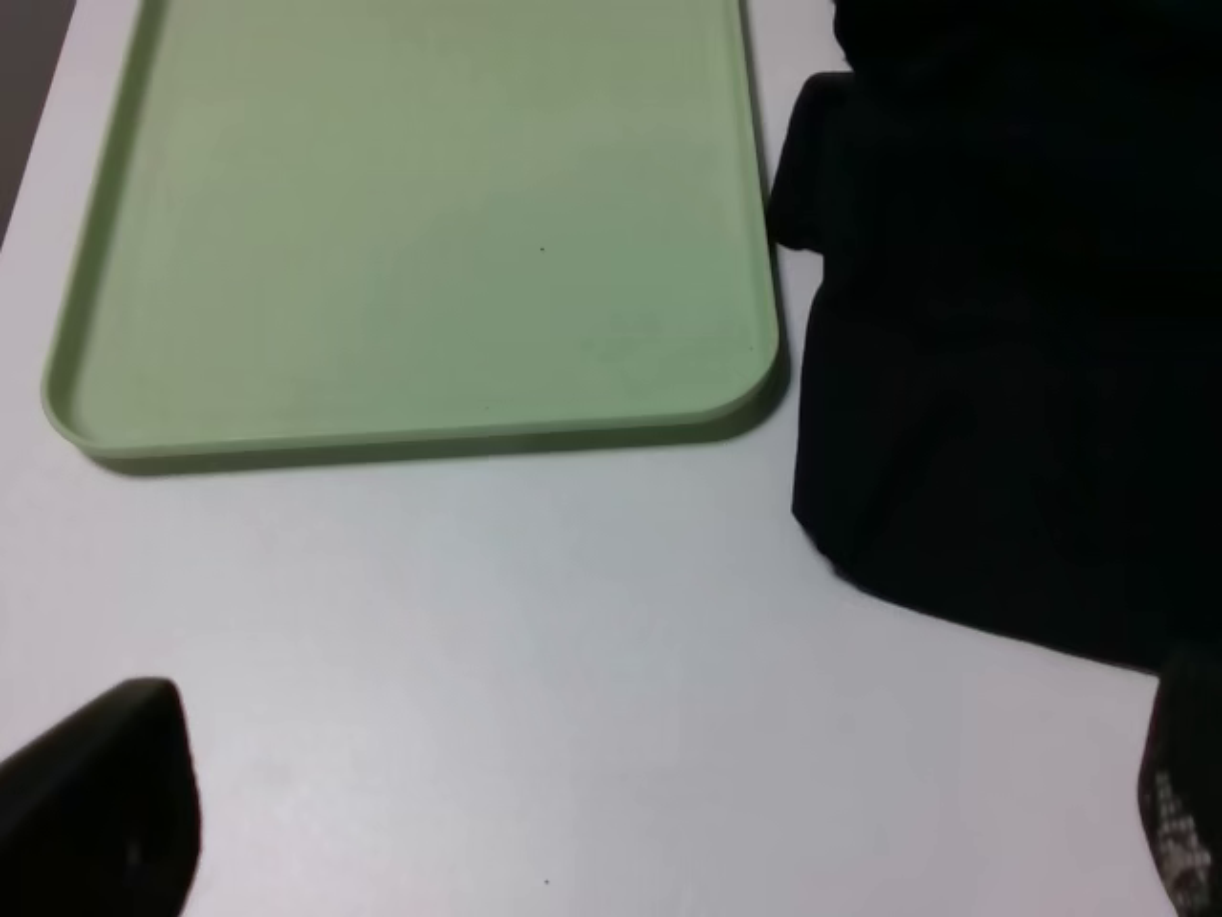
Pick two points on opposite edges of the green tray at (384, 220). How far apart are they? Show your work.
Real span ≈ 27.3 cm
Edge pixels: (83, 230), (762, 230)
Apparent span = 762 - 83 = 679 px
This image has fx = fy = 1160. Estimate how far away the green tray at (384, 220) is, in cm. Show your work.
Depth = focal length × real span / apparent span = 1160 × 27.3 / 679 = 46.6 cm
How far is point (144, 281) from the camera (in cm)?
46.7
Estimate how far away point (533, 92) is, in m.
0.505
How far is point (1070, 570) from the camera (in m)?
0.372
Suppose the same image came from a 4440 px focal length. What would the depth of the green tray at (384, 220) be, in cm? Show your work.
Depth = focal length × real span / apparent span = 4440 × 27.3 / 679 = 178.5 cm
